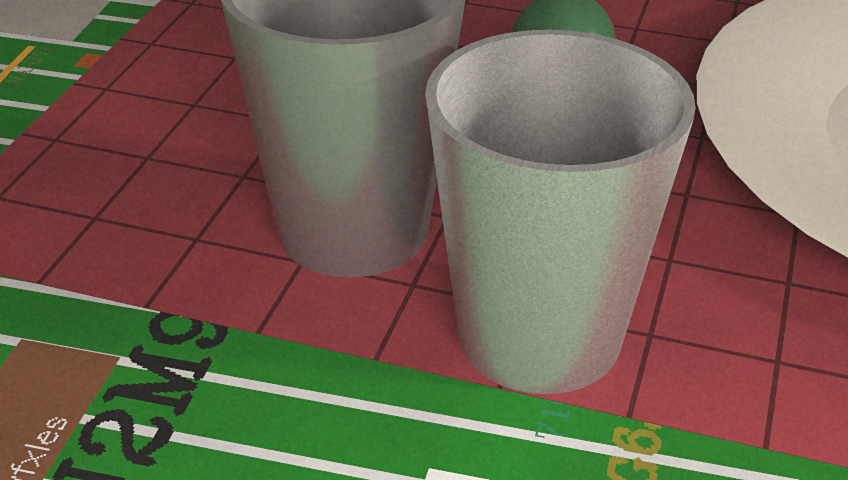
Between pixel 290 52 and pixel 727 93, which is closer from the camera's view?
pixel 290 52

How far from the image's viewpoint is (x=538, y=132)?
0.39m

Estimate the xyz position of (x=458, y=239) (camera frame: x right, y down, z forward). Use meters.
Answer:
(0.010, 0.000, 0.352)

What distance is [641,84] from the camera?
36.3cm

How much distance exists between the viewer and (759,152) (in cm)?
45.4

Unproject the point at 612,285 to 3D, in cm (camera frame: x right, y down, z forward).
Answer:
(5.3, 1.3, 34.9)

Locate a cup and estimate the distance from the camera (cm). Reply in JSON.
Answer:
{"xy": [552, 224], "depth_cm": 32.7}

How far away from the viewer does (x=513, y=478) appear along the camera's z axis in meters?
0.35

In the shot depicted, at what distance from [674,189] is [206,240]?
172mm

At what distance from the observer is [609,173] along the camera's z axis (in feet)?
1.03

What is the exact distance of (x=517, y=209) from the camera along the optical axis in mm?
326

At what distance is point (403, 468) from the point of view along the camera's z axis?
35.4cm

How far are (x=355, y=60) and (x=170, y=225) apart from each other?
0.394ft

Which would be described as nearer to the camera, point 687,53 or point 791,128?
point 791,128

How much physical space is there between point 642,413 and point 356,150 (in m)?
0.12

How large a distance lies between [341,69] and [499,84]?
0.159 feet

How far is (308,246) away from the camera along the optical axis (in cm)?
41.5

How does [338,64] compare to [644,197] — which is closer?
[644,197]
